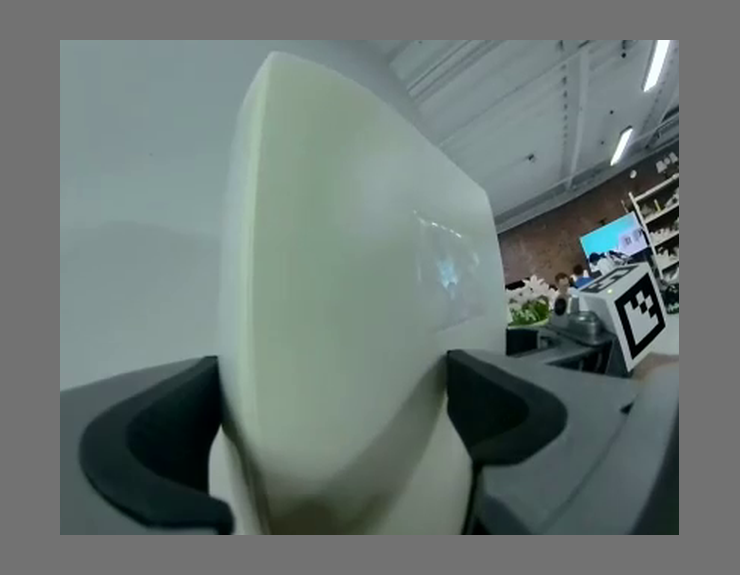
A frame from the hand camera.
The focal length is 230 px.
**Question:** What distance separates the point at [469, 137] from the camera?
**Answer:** About 2.042 meters

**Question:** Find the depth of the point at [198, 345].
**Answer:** About 0.153 meters

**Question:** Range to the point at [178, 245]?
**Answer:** About 0.152 meters

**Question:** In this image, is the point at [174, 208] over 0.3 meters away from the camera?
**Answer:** No

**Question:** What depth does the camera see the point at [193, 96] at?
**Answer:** About 0.166 meters

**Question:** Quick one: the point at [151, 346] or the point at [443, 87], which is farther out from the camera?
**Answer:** The point at [443, 87]

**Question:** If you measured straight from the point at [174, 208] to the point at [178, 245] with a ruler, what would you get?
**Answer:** About 0.035 meters

